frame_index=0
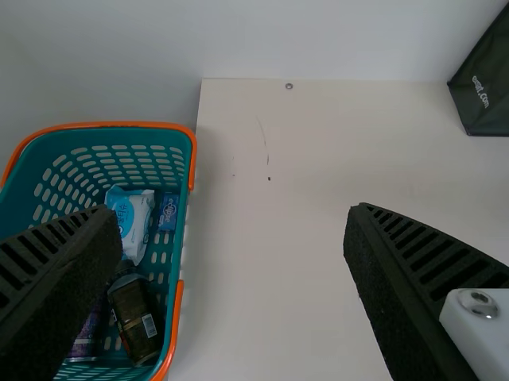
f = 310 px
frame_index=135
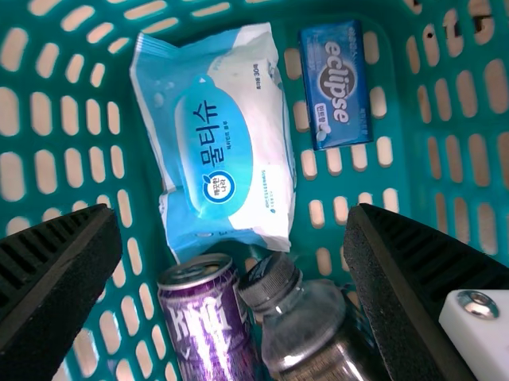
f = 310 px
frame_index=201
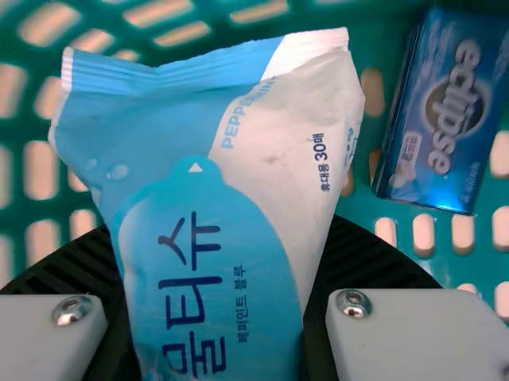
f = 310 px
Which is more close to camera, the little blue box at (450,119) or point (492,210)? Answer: The little blue box at (450,119).
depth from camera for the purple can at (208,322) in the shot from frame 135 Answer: 19.3 cm.
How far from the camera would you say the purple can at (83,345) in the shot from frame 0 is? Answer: 46.4 cm.
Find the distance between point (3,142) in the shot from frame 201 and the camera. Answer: 10.5 cm.
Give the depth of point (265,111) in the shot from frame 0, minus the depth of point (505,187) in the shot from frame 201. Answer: 42.3 cm.
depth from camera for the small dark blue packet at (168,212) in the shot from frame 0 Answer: 60.3 cm.
